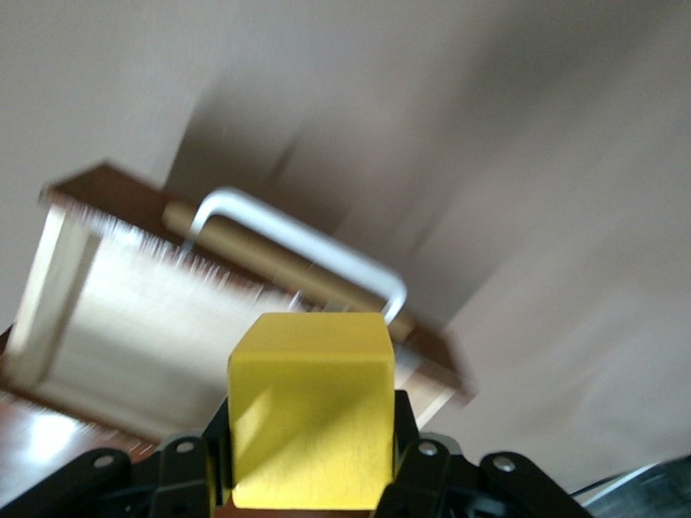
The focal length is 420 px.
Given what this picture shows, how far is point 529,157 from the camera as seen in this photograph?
0.41 metres

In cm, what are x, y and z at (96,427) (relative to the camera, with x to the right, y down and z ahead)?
(-24.4, 16.2, 40.1)

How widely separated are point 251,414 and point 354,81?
326mm

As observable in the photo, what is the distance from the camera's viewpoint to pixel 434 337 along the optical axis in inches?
13.38

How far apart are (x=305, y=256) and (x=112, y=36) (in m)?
0.26

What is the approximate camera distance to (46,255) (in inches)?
11.14

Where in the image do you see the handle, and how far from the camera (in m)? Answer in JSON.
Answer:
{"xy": [302, 243], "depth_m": 0.288}

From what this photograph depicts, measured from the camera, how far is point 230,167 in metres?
0.42

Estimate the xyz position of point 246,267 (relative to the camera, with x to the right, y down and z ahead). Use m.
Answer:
(-0.069, 0.004, 0.284)

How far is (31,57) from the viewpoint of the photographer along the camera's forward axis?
367 millimetres

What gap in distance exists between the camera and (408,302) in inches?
19.52

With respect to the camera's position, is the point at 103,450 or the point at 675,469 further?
the point at 675,469

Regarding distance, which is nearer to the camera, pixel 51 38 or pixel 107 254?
pixel 107 254

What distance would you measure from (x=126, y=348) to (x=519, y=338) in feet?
1.45

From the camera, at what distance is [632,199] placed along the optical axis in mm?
428

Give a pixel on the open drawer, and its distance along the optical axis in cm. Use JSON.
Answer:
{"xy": [151, 324], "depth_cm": 37.2}

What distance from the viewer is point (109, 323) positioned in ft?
1.21

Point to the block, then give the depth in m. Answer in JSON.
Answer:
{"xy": [311, 408], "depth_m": 0.130}

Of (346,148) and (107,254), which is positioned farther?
(346,148)

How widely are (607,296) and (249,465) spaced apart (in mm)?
491
